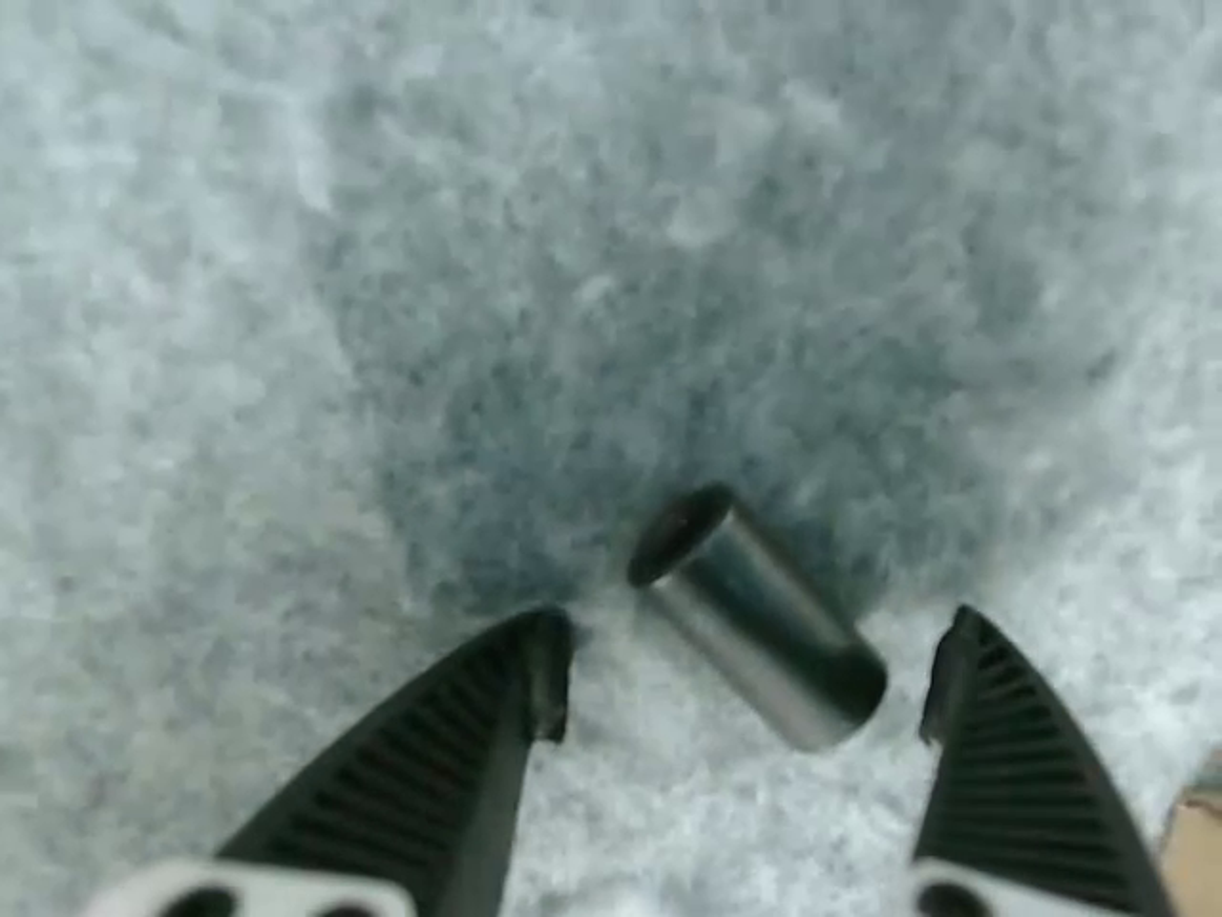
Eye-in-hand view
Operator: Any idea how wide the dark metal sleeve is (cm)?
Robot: Approx. 1.7cm.
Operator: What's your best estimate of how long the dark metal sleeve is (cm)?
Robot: Approx. 3.9cm.
